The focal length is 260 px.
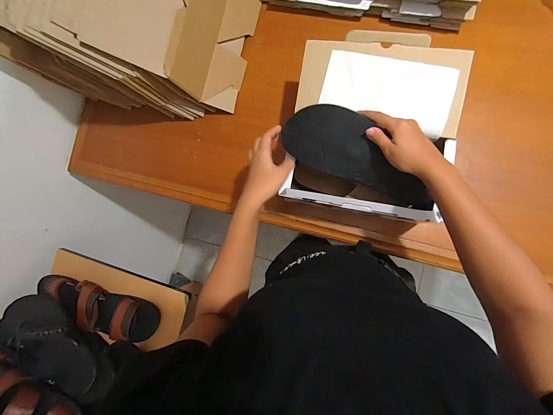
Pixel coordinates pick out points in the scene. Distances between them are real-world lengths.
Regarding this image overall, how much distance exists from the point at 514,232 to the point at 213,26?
75.1 cm

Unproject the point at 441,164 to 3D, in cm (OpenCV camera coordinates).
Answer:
(22.4, -5.7, 35.0)

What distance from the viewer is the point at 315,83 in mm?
472

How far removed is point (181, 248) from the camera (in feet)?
4.763

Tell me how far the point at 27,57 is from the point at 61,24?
20.2 cm

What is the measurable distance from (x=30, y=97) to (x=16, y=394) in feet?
2.060

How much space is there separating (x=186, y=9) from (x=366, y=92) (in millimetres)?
372

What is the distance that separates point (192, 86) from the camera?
545 millimetres

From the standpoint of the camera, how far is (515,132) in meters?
0.525

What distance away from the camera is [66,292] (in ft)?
2.121

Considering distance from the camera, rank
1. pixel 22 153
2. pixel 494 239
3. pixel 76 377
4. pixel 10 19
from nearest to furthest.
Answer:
pixel 494 239 < pixel 10 19 < pixel 76 377 < pixel 22 153

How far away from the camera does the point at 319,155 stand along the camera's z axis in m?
0.443

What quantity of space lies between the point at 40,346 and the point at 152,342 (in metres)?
0.248

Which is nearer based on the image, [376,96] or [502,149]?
[376,96]

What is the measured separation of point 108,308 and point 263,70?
69.4 centimetres

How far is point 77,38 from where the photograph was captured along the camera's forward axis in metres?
0.419

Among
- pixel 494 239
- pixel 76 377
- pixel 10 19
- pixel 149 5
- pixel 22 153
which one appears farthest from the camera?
pixel 22 153

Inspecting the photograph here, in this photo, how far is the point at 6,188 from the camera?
62.3cm

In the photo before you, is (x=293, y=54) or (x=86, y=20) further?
(x=293, y=54)

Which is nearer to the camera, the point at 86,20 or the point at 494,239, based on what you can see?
the point at 494,239

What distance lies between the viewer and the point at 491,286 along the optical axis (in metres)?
0.312

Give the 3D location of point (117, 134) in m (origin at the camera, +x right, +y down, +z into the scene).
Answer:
(-0.409, -0.188, 0.665)

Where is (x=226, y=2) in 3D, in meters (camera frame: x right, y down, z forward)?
(-0.111, -0.450, 0.568)
